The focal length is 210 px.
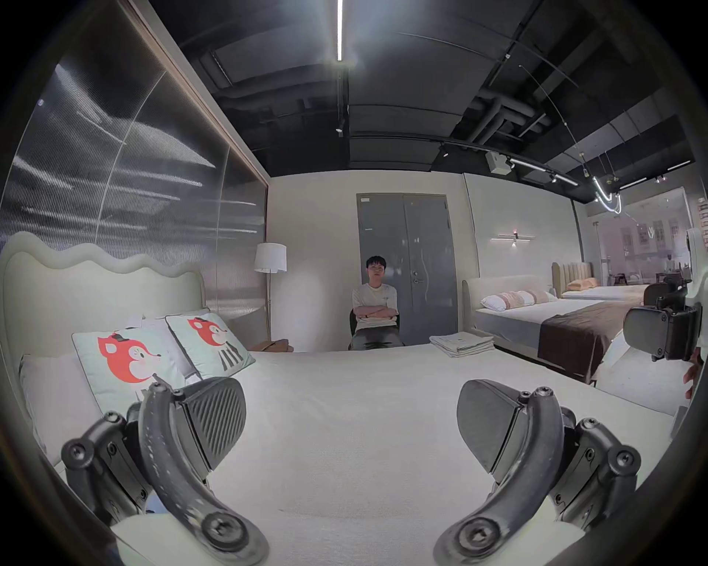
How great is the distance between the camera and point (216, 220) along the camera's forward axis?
1636 mm

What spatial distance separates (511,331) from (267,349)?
2.482 m

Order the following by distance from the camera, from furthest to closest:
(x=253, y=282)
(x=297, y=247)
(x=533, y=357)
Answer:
1. (x=297, y=247)
2. (x=253, y=282)
3. (x=533, y=357)

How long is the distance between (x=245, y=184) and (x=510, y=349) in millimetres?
3668

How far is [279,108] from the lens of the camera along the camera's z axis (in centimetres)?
234.4

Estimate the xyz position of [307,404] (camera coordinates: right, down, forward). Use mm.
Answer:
(-167, 433, 653)

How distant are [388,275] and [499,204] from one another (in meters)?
2.489

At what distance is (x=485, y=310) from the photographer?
248.5 cm

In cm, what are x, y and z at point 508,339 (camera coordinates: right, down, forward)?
(169.9, 63.3, 186.4)

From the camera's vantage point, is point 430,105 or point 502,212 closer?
point 430,105

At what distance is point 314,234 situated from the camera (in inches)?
113.49

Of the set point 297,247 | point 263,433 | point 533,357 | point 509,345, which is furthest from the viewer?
point 297,247

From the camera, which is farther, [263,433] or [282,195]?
[282,195]

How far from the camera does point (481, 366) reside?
821mm

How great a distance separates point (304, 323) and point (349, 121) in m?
2.607

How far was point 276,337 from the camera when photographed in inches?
107.37

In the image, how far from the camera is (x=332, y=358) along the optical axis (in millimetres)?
1171

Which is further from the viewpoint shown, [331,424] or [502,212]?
[502,212]

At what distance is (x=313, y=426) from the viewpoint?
0.514m

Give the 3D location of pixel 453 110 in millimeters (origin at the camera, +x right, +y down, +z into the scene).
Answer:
(1072, -1875, 1601)

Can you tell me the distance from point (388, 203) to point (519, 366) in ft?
9.013

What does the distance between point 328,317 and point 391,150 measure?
2.484 meters

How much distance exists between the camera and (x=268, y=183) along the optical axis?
9.461 ft
